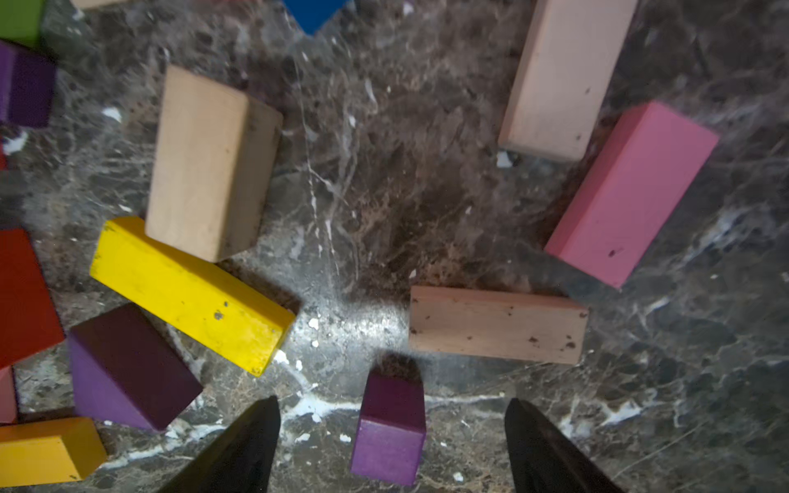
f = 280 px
Would it be wrong to deny that the purple wedge is to the left of the small purple cube located at (389, 426), from the camera's perspective? Yes
If every pixel's x is replaced by image width minus x, does the tan bar located at (497, 325) then sit to the left or right of the purple wedge? Left
Were the wrist camera rolled upside down about its lens axis, would the yellow bar located at (191, 294) show up to the left or right of the small purple cube located at (389, 426)? Right
Putting the yellow bar located at (191, 294) and the tan bar located at (497, 325) in a lunchbox without changing their sideways order in the image, on which side does the yellow bar located at (191, 294) end up: left or right? Left
